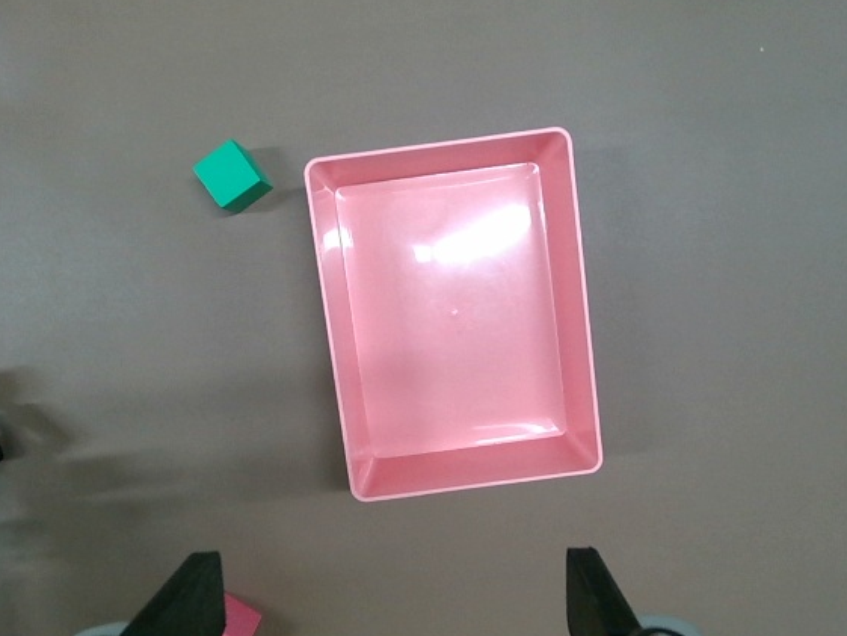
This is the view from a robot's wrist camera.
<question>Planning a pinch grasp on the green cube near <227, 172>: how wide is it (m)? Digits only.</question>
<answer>0.055</answer>
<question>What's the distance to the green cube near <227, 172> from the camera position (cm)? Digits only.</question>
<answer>56.6</answer>
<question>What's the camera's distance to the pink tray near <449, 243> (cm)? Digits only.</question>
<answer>62.3</answer>
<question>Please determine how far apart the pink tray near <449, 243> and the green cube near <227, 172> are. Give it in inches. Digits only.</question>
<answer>9.1</answer>
